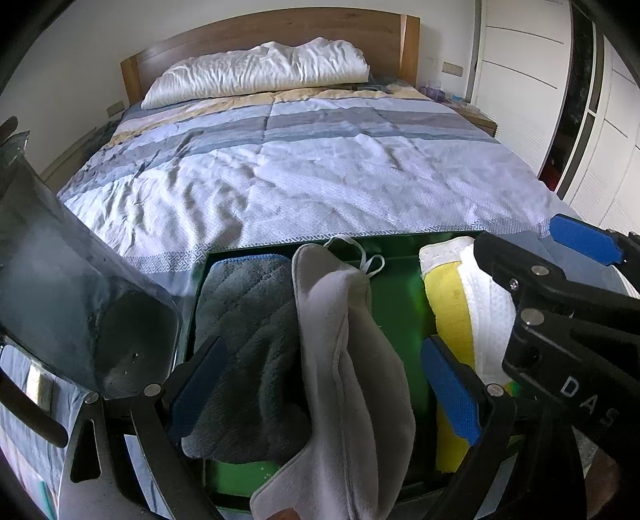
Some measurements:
proximity winner pixel (329, 114) vs pixel (373, 213): pixel (373, 213)
proximity winner pixel (435, 385) vs pixel (212, 327): pixel (435, 385)
proximity winner pixel (440, 366) vs pixel (206, 313): pixel (440, 366)
camera depth of pixel (235, 70) (centimeters): 72.6
